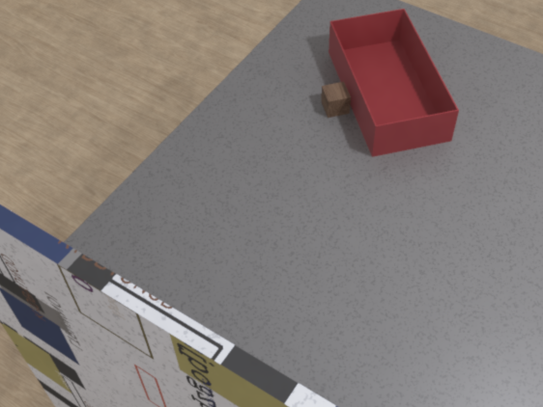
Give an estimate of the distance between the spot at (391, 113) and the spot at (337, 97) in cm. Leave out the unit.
9.0
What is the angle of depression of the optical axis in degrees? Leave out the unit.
53
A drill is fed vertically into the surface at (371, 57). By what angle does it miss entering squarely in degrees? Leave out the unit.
0
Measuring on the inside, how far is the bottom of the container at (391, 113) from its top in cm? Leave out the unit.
6.4
